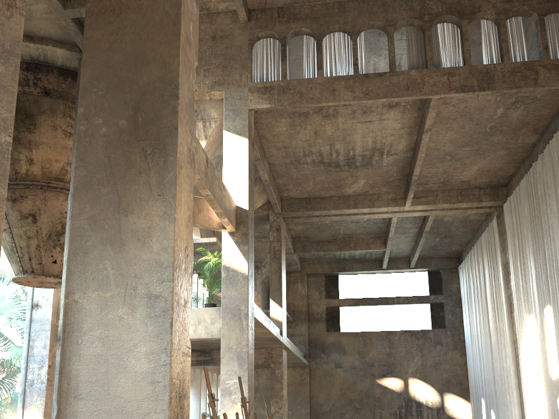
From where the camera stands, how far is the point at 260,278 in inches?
1037

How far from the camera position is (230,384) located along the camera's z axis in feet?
37.6

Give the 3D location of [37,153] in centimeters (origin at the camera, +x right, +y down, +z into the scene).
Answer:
(-340, -76, 800)

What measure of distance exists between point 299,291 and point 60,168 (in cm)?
2155

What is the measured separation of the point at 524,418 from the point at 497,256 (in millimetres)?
5975

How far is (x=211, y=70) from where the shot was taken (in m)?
14.2

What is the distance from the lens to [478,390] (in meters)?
23.4

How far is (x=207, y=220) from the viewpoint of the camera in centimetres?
1233

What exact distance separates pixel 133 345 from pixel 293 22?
11166mm

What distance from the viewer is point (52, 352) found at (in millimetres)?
12384

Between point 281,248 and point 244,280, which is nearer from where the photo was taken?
point 244,280

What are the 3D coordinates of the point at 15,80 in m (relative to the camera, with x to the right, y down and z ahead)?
(-2.52, -1.21, 5.56)

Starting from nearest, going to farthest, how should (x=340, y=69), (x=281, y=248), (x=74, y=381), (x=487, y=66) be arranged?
(x=74, y=381)
(x=487, y=66)
(x=340, y=69)
(x=281, y=248)

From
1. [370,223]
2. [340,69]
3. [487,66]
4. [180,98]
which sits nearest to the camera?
[180,98]

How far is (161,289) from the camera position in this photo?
5.22m

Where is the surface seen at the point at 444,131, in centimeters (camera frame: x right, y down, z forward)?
(470, -219, 1599)

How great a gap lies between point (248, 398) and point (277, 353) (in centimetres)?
748

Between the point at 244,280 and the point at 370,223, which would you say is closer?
the point at 244,280

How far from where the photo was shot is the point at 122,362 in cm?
502

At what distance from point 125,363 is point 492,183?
1718cm

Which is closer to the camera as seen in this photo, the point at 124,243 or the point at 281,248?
the point at 124,243

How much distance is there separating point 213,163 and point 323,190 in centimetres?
552

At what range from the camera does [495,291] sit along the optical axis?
2058 cm
